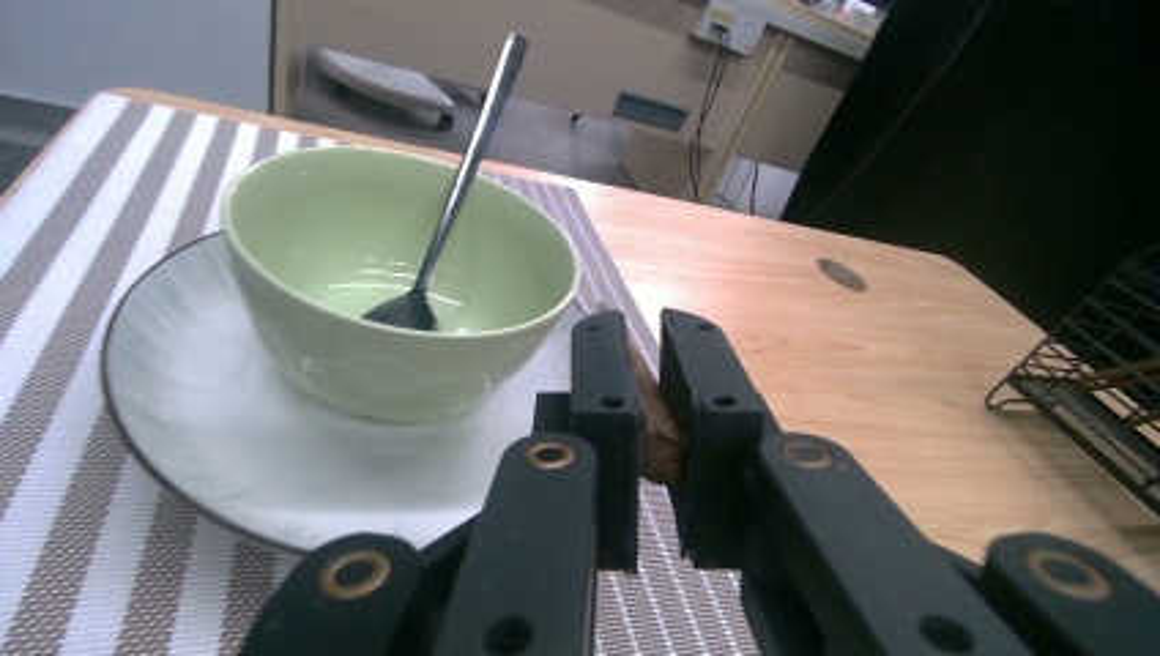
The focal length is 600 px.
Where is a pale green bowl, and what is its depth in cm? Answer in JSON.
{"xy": [332, 209], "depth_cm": 23.6}
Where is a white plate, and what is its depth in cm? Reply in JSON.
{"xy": [307, 474], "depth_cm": 19.5}
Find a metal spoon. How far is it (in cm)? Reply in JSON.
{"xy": [403, 312], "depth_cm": 22.4}
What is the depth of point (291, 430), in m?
0.205
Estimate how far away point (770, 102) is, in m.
1.631
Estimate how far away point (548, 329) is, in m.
0.199
